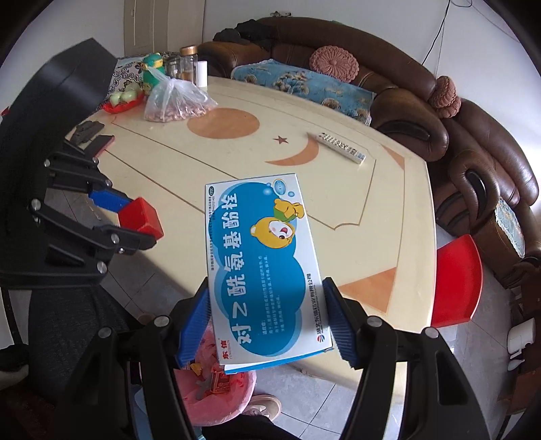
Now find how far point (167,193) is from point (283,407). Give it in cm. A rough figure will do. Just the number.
73

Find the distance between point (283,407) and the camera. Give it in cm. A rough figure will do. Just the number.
51

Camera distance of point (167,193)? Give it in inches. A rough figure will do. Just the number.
14

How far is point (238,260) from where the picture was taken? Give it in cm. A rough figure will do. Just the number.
11

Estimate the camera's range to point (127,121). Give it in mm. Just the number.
512

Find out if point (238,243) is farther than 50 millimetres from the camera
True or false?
True

